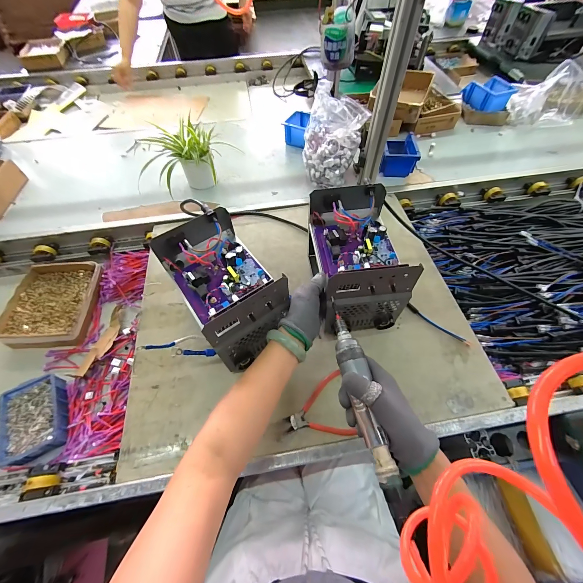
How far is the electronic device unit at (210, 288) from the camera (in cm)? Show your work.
Edge pixels: (156, 236), (250, 365)
True size ≈ 29.3 cm
Size in pixels = √((250 - 156)² + (365 - 236)²) = 160 px
Focal length ≈ 270 px
Depth = focal length · true size / size in pixels = 270 · 29.3 / 160 = 49.4 cm
